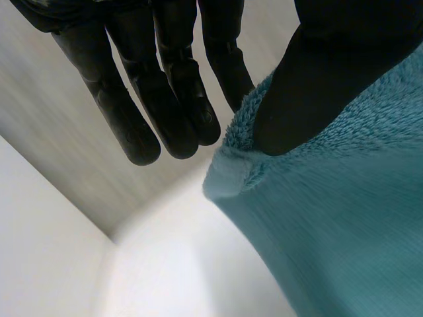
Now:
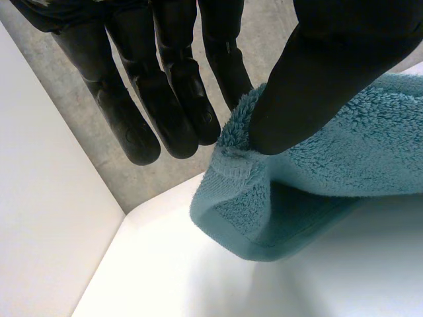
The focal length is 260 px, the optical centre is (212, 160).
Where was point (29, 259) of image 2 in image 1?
out of view
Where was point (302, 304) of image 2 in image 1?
out of view
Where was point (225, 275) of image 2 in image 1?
out of view
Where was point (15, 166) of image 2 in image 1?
out of view
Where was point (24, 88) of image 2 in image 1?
out of view
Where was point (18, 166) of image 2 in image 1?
out of view
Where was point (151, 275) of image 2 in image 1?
out of view
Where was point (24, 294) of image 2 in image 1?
out of view
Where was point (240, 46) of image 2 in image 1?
hidden
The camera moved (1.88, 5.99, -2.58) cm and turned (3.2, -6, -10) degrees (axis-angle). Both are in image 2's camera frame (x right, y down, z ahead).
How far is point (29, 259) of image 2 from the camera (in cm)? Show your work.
Match in image 1: out of view, so can't triangulate
Estimated depth: about 32.7 cm
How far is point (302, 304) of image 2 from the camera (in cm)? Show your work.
Match in image 1: out of view, so can't triangulate
Estimated depth: about 19.0 cm
